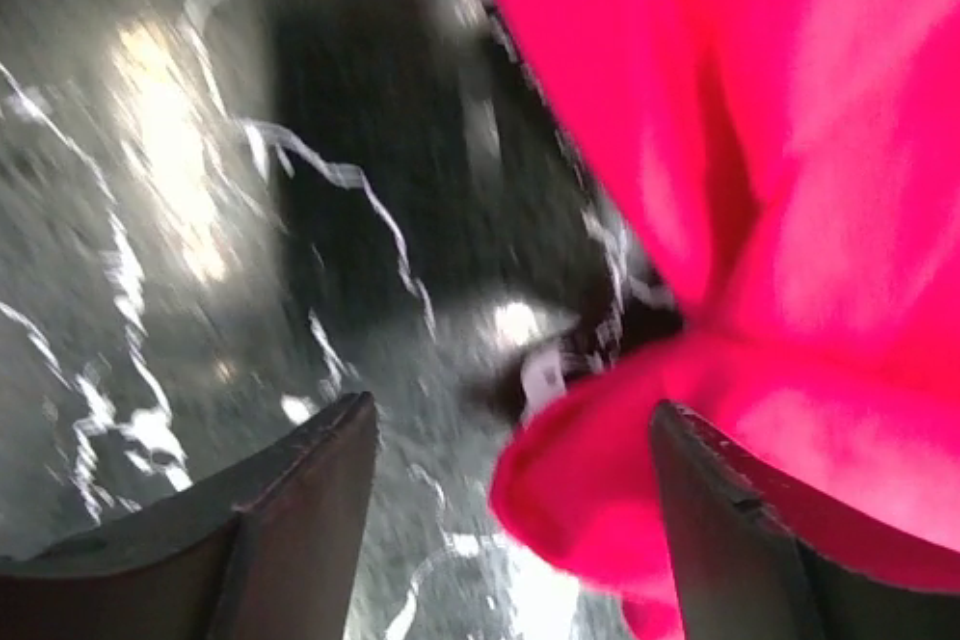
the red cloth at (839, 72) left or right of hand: right
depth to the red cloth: 12.8 cm
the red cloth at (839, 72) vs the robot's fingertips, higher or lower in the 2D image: higher
